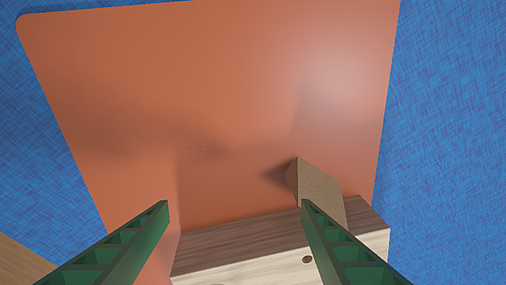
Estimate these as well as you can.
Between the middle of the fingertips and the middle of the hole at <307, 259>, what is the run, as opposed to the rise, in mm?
101
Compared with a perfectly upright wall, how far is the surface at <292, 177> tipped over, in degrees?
0
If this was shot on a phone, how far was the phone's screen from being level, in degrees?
23
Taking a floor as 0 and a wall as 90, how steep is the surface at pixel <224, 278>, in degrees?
0
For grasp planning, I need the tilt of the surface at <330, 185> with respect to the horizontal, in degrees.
65
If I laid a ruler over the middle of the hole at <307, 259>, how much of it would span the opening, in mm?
9
